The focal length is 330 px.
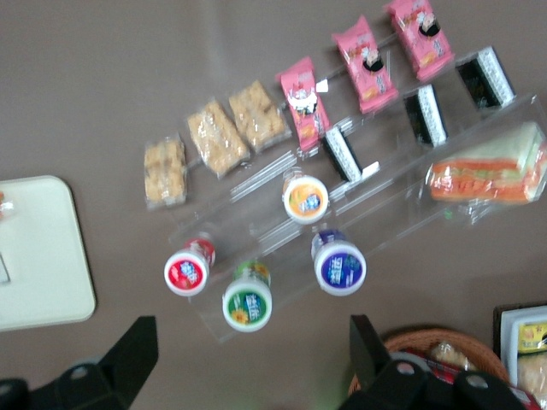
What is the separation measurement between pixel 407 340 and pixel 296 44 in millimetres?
538

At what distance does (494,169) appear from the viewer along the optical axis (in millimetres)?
343

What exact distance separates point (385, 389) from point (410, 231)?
546 mm

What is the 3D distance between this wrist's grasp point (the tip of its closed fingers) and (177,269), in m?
0.293

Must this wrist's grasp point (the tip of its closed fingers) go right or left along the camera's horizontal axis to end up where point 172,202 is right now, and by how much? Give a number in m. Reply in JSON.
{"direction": "left", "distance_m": 0.159}

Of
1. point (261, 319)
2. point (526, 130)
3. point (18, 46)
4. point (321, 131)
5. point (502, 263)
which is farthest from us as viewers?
point (502, 263)

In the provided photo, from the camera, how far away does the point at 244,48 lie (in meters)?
0.539

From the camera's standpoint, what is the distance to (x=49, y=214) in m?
0.581

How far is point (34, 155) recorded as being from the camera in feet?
1.862

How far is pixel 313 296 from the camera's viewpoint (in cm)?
61.0

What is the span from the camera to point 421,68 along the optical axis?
49.5 centimetres

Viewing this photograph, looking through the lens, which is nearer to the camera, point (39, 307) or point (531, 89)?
point (531, 89)

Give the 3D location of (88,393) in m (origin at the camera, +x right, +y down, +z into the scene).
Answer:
(-0.050, 0.050, 0.087)

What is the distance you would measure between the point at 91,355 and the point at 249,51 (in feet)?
2.078

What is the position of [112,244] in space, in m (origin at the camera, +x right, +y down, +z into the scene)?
(-0.299, 0.071, 0.593)

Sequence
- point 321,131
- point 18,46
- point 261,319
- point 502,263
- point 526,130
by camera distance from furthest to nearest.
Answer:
1. point 502,263
2. point 18,46
3. point 321,131
4. point 526,130
5. point 261,319

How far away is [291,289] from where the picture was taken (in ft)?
1.986

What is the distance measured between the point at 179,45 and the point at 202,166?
20.0 cm

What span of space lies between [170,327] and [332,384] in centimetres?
33.2

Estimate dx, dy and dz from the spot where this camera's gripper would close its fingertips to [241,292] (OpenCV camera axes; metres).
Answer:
(-0.030, 0.042, 0.206)

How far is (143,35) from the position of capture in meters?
0.536

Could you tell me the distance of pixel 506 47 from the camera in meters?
0.539

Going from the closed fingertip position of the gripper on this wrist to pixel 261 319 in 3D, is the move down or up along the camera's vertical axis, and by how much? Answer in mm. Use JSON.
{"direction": "down", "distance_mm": 75}

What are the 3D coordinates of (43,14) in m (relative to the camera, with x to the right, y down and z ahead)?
(-0.381, -0.311, 0.532)

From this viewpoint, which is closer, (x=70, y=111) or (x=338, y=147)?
(x=338, y=147)

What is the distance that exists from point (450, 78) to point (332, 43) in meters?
0.204

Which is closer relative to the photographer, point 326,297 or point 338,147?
point 338,147
